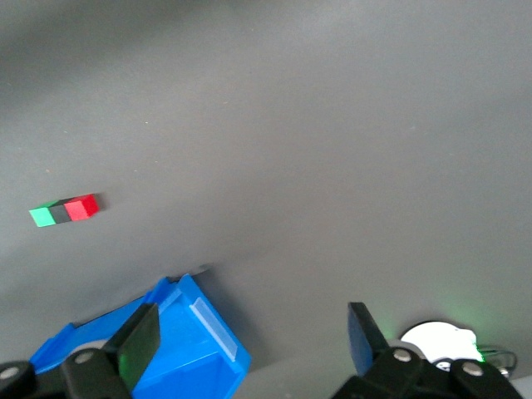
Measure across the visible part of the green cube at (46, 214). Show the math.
Physical size ≈ 4.0 cm
Endpoints: (42, 204), (50, 224)
Size in pixels = √((50 - 42)² + (224 - 204)²) = 22 px
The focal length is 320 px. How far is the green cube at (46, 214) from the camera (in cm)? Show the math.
Depth = focal length · physical size / size in pixels = 320 · 4.0 / 22 = 58.2 cm
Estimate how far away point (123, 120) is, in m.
0.55
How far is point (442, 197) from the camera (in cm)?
59.4
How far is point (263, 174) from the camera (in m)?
0.58
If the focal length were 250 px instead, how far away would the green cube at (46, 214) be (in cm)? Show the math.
Depth = focal length · physical size / size in pixels = 250 · 4.0 / 22 = 45.5 cm
